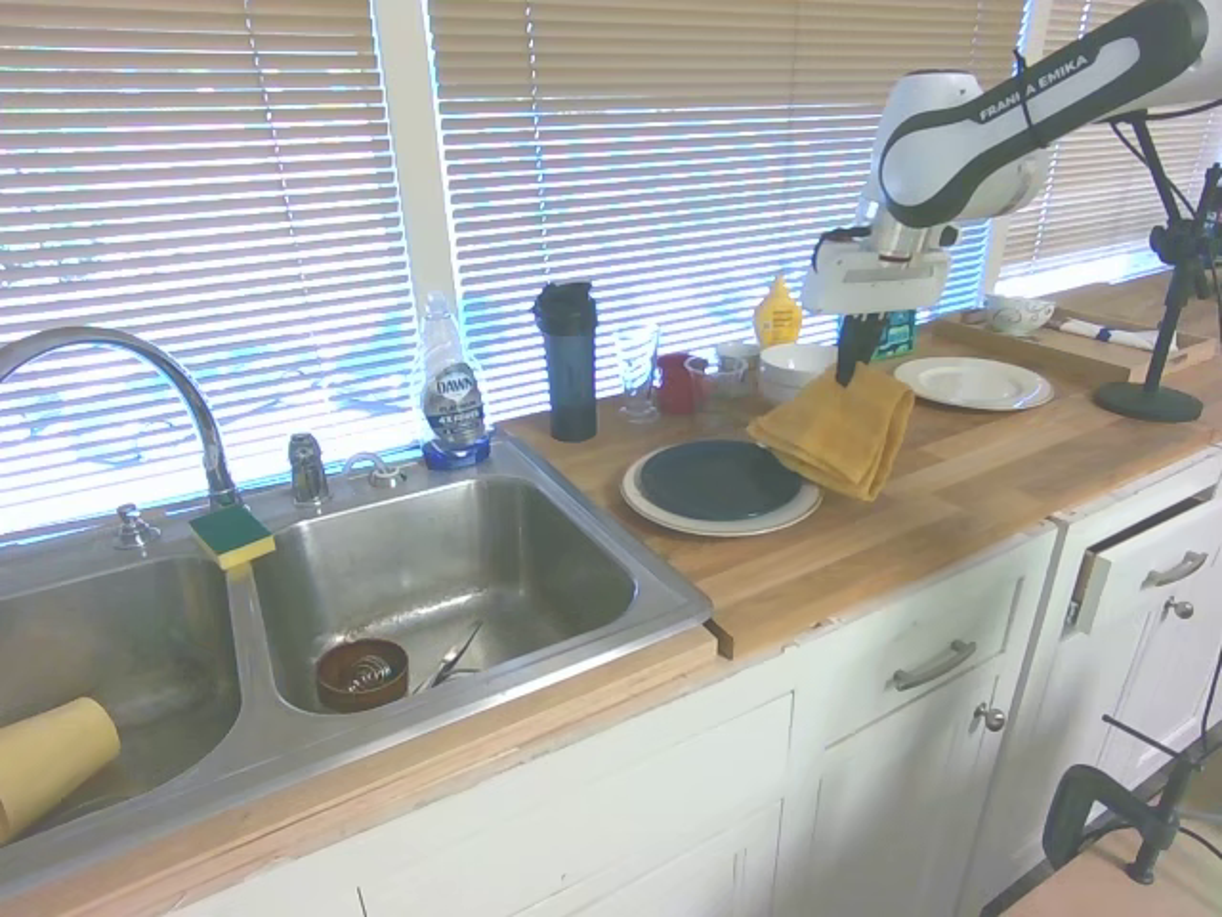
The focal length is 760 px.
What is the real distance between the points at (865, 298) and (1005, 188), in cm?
19.3
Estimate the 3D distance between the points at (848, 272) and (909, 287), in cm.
10.1
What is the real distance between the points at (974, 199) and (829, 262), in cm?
16.4
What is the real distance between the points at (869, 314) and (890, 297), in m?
0.03
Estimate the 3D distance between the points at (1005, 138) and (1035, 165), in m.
0.12
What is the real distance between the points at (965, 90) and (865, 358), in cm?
30.5
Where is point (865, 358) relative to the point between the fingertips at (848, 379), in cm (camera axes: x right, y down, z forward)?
1.4, -2.4, -2.2
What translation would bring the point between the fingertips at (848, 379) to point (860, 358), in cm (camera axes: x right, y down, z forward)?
0.6, -2.3, -2.7
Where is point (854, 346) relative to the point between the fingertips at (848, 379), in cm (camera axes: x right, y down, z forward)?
-0.6, -3.5, -4.0
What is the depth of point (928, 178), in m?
0.68
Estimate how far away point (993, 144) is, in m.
0.64
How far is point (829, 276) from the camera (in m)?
0.83
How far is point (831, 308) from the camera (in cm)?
85.7
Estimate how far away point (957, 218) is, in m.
0.72
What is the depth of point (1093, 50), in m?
0.57
